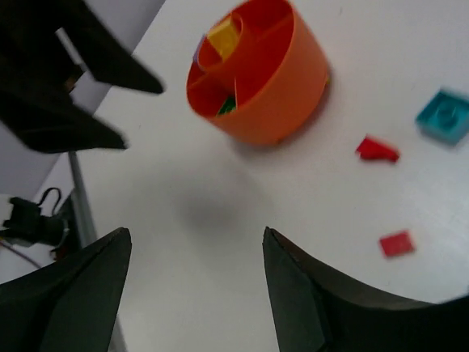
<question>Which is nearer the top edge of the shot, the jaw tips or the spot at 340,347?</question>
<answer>the jaw tips</answer>
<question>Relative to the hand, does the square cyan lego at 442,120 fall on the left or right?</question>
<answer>right</answer>
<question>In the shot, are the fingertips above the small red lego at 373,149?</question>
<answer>no</answer>
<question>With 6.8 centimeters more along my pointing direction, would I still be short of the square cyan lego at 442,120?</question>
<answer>yes</answer>
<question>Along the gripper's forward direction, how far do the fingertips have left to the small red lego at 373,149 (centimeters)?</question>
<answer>13.9 centimeters</answer>
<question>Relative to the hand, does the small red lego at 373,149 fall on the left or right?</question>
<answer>right</answer>
